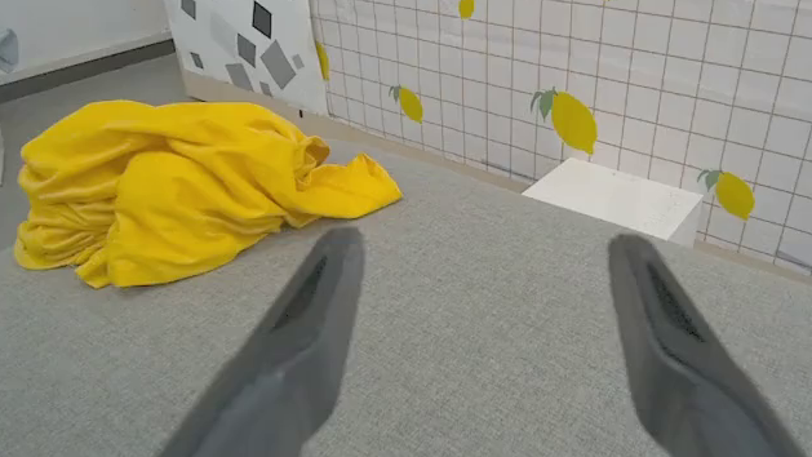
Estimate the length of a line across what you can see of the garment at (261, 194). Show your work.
True span: about 24.3 cm
Edge pixels: (26, 194), (400, 194)
Span in pixels = 400 - 26 = 374 px
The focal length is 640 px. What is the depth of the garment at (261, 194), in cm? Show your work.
Distance = focal length * true span / span in pixels = 640 * 24.3 / 374 = 41.6 cm
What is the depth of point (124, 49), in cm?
190.9
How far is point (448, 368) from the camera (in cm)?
31.6
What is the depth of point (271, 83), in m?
1.422
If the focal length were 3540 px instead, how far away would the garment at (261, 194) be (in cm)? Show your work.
Distance = focal length * true span / span in pixels = 3540 * 24.3 / 374 = 230.0 cm
